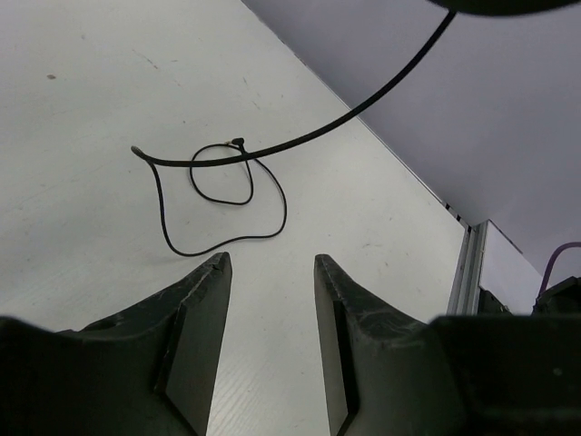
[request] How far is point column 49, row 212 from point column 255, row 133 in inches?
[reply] 10
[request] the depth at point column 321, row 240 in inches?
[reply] 16
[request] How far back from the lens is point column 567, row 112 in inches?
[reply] 21
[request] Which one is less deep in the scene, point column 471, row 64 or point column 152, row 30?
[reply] point column 152, row 30
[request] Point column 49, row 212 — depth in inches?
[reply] 10
